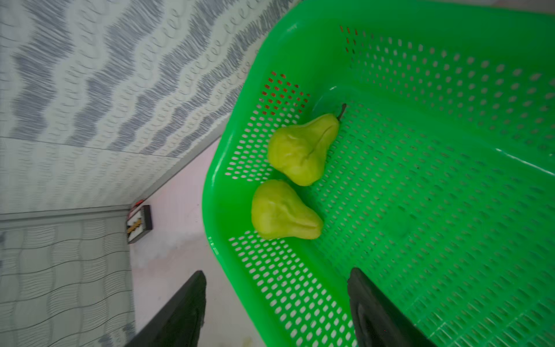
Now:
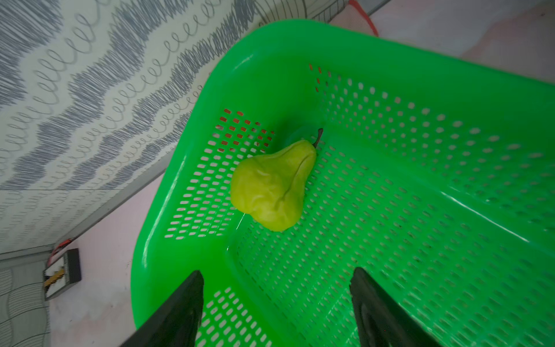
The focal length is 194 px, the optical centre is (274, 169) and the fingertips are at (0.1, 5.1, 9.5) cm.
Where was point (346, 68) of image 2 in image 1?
[376, 25]
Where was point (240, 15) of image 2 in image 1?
out of view
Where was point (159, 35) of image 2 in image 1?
[221, 20]
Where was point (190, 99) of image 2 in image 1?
[239, 74]
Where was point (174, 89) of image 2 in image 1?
[228, 66]
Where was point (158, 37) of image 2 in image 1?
[221, 22]
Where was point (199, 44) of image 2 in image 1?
[250, 25]
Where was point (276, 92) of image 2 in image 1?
[313, 56]
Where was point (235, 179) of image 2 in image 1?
[272, 141]
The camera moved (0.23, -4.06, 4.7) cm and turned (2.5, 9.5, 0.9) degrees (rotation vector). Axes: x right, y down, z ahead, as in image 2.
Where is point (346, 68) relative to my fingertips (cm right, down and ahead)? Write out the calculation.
Match in image 1: (376, 25)
Lens distortion: small, but non-square pixels can throw off triangulation
Depth by eye ~ 11.6 cm
Right of the camera ~ 4.3 cm
Down from the camera ~ -5.6 cm
From the fingertips = (right, down, depth) - fingertips = (4.3, -5.6, 11.6) - (0.1, 5.1, 9.5) = (4.2, -10.7, 2.1) cm
Would the fingertips close on that exact spot? no
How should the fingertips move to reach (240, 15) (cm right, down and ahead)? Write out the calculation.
Match in image 1: out of view, so can't triangulate
Depth by eye ~ 18.6 cm
Right of the camera ~ -3.3 cm
Down from the camera ~ -13.8 cm
From the fingertips = (right, down, depth) - fingertips = (-3.3, -13.8, 18.6) - (0.1, 5.1, 9.5) = (-3.4, -18.9, 9.1) cm
Would the fingertips close on that exact spot? no
